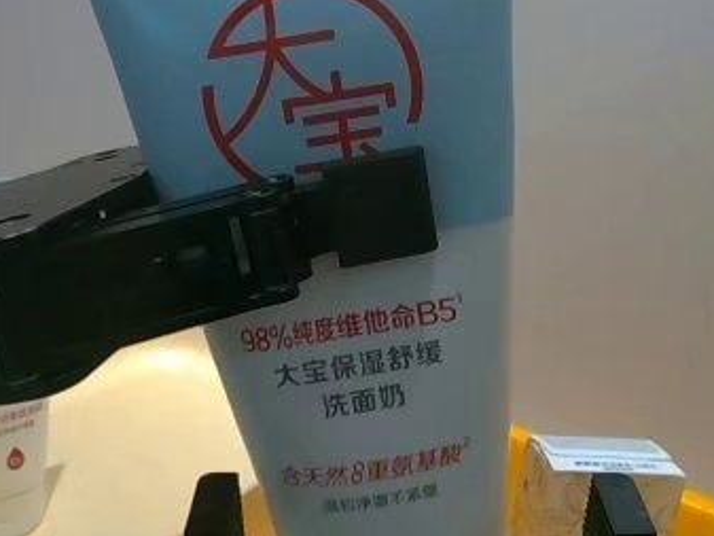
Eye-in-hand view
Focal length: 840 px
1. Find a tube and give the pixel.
column 323, row 104
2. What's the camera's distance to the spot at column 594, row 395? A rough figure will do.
Approximately 50 centimeters.
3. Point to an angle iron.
No angle iron visible.
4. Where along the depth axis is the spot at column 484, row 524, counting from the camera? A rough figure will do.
Approximately 18 centimeters.
